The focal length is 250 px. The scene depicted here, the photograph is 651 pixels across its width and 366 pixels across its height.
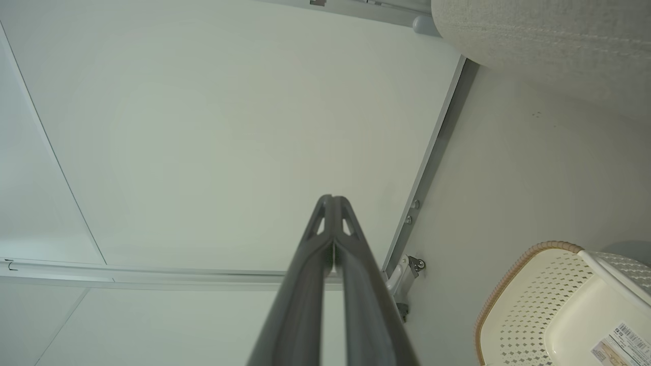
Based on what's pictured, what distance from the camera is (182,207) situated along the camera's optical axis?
2.871ft

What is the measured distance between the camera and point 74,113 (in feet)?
2.235

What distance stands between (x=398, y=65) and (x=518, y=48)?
495mm

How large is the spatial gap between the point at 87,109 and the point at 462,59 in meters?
1.061

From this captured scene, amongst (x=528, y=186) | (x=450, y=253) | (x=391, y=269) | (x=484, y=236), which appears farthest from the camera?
(x=391, y=269)

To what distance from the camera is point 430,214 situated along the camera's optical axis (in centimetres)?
91.5

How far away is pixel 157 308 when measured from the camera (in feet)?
2.886

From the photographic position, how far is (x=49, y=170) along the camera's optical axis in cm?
76.3

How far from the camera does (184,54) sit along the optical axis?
2.063 feet

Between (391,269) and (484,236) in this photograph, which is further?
(391,269)

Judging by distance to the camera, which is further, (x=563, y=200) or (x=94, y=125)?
(x=94, y=125)

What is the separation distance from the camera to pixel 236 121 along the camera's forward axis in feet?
2.397

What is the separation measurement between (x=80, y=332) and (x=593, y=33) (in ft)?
4.282

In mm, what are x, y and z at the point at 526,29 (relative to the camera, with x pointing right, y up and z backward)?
(170, 129, -201)

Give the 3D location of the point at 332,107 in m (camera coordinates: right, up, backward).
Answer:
(0.022, 0.219, -0.728)

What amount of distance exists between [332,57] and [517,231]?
0.619 meters

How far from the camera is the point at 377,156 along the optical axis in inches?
32.41

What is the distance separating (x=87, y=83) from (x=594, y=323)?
4.021 feet

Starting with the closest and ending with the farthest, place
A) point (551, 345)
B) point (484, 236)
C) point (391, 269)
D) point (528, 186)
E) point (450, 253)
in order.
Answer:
point (551, 345)
point (528, 186)
point (484, 236)
point (450, 253)
point (391, 269)

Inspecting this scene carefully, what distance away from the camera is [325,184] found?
86.6 cm

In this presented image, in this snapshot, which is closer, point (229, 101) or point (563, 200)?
point (563, 200)

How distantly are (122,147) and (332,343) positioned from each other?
0.916 meters

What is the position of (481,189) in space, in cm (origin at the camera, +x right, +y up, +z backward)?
(43.0, -2.0, -67.8)
